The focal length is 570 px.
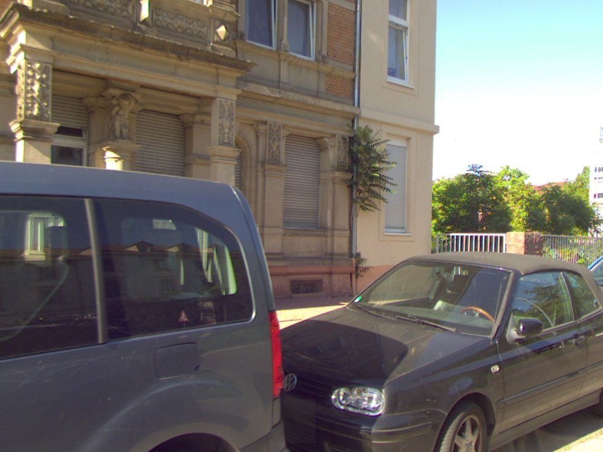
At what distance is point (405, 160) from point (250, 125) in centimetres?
481

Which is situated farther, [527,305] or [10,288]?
[527,305]

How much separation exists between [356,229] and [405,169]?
2445mm

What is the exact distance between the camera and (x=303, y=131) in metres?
13.0

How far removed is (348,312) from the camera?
4519 mm

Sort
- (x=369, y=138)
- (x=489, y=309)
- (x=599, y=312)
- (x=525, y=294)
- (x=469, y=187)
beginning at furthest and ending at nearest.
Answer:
1. (x=469, y=187)
2. (x=369, y=138)
3. (x=599, y=312)
4. (x=489, y=309)
5. (x=525, y=294)

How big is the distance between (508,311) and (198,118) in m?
8.34

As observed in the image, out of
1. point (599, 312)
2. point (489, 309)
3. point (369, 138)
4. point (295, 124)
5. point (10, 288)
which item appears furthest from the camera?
point (369, 138)

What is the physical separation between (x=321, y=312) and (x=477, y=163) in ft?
111

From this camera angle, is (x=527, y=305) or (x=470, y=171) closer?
(x=527, y=305)

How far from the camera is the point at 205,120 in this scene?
11158mm

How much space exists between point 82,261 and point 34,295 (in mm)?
207

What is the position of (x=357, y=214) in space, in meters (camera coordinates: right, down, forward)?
(1.35, -0.27, 13.57)

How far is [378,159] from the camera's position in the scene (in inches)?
535

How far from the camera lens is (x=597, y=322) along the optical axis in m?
4.75

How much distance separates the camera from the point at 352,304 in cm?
487

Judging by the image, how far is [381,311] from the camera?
4418 millimetres

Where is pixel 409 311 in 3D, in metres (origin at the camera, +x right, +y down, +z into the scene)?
(0.82, 0.63, 4.28)

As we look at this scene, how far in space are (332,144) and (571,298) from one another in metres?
9.05

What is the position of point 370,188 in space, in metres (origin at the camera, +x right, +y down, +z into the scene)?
(1.66, -0.86, 13.44)

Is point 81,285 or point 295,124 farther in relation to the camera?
point 295,124

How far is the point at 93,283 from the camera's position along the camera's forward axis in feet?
6.85

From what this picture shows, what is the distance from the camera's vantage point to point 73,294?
2110 millimetres
